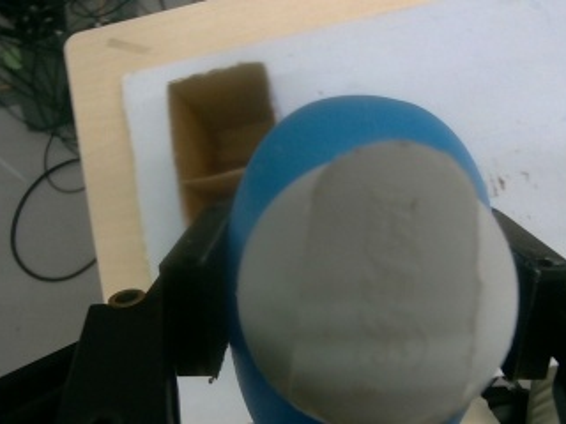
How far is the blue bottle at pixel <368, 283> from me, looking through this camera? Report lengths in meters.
About 0.060 m
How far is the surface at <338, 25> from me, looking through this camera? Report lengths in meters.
About 0.526 m
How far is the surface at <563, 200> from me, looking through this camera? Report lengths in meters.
About 0.467 m
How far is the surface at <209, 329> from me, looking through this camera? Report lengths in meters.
About 0.079 m
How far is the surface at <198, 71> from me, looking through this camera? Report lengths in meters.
About 0.555 m
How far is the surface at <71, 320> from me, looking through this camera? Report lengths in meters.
About 1.314 m
